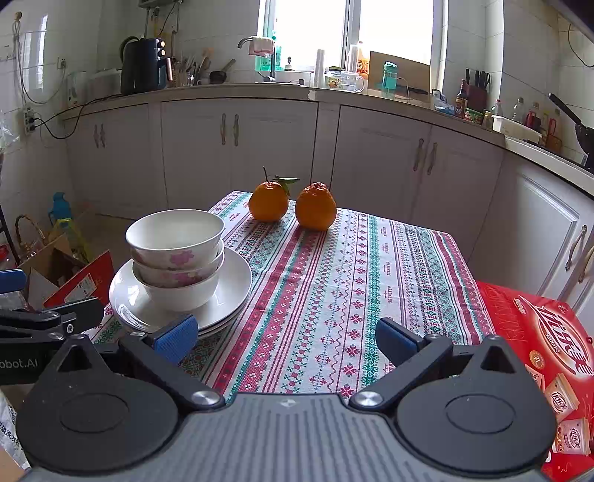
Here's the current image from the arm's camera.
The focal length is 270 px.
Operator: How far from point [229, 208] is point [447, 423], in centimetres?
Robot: About 58.1 cm.
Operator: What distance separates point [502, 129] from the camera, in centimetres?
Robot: About 82.1 cm.
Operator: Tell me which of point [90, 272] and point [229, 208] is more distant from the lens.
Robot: Point [90, 272].
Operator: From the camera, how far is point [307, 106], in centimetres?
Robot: About 98.1 cm.
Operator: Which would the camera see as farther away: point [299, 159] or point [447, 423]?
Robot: Point [299, 159].
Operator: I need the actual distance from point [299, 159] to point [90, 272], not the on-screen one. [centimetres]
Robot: About 90.1 cm.
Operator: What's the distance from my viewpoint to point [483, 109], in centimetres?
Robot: About 104.8 cm.
